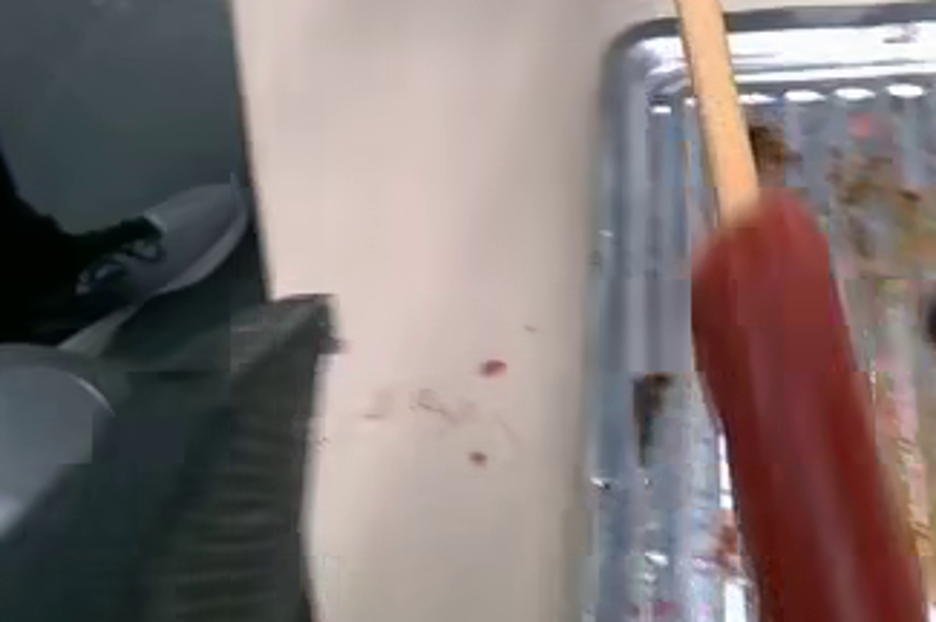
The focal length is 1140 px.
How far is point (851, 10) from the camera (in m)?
0.279
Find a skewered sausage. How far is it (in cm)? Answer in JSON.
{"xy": [816, 493], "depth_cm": 10.5}
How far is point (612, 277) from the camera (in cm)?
25.0
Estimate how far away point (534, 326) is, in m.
0.268
